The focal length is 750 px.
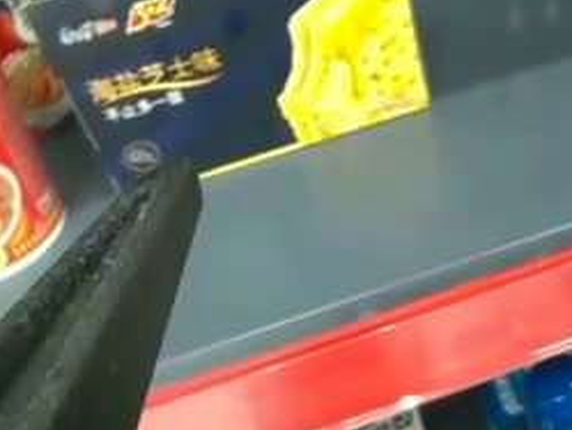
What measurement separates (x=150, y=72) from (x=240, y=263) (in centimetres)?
9.4

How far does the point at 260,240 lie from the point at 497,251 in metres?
0.104

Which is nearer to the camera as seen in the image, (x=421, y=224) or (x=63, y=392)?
(x=63, y=392)

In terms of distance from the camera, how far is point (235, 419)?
29.0 centimetres

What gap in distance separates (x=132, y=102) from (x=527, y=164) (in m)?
0.179

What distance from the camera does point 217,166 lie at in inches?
15.03

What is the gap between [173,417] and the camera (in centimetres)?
28.9

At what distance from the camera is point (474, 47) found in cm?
41.9

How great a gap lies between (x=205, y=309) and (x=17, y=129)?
116 mm

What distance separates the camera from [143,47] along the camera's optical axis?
13.39 inches

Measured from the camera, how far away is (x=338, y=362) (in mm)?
289

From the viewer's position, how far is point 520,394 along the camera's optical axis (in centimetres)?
65.3

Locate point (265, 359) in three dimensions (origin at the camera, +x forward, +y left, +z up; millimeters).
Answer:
(288, 7, -55)

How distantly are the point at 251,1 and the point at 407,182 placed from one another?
104mm

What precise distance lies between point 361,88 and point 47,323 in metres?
0.293

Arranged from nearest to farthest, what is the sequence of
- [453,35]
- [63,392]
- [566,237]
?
[63,392] → [566,237] → [453,35]

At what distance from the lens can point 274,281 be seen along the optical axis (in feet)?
1.025

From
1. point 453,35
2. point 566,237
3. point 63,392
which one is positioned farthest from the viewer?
point 453,35

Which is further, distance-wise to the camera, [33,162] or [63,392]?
[33,162]

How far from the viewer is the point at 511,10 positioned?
0.441m

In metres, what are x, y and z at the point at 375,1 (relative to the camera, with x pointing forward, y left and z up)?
(0.345, -0.042, 0.097)

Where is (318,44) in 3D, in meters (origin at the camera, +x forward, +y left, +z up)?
(0.353, -0.016, 0.078)
